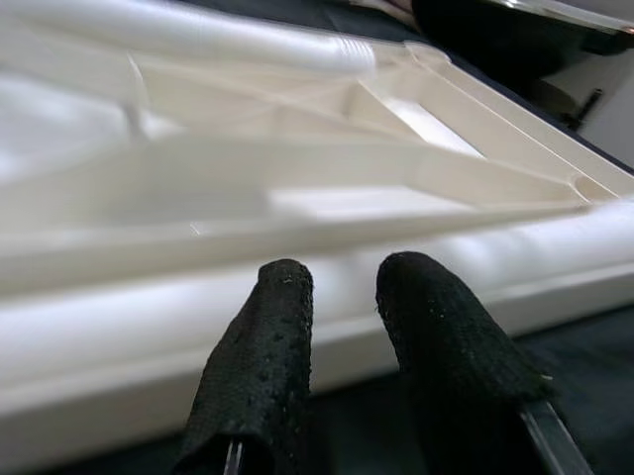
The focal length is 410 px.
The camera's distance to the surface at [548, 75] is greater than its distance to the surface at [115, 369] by 752 mm.
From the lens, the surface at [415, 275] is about 83 mm away.
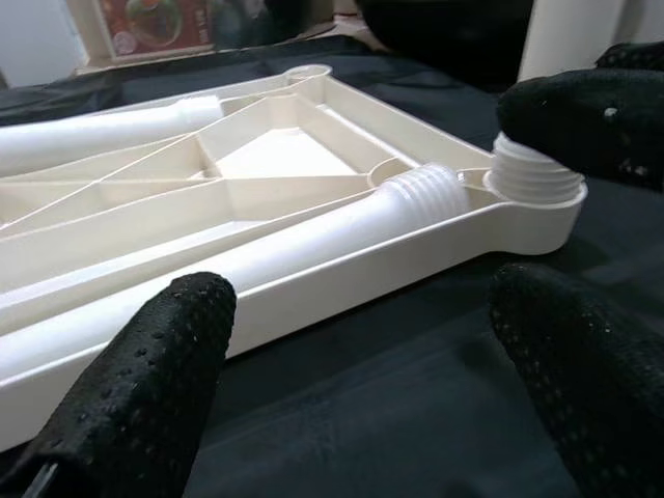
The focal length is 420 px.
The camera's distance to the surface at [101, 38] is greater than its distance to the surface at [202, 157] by 364 mm.
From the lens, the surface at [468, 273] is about 241 mm away.
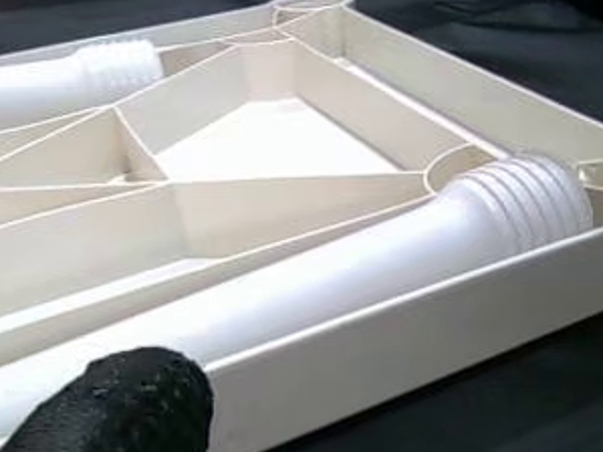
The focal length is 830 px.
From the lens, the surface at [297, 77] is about 457 mm away.
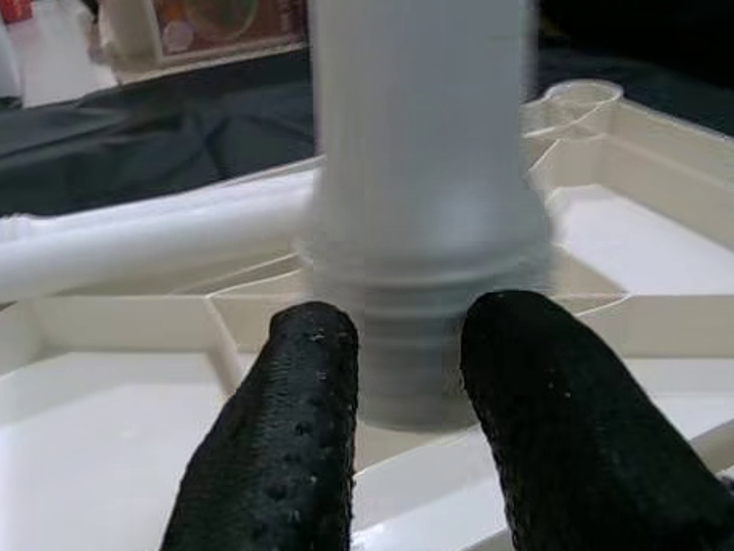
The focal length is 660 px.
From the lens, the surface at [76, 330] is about 274 mm away.
